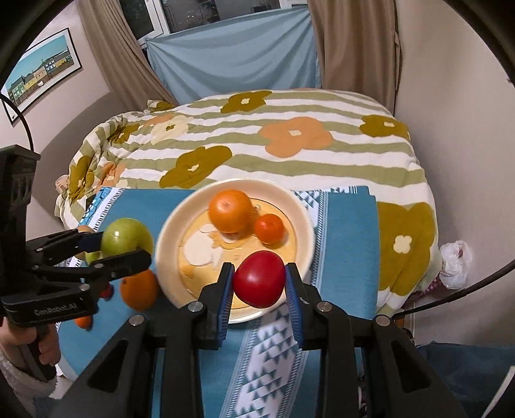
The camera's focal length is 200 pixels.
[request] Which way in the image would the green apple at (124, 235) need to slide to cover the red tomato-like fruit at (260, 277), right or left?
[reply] right
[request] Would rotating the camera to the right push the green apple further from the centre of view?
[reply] yes
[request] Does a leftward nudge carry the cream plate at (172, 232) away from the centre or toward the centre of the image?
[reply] away from the centre
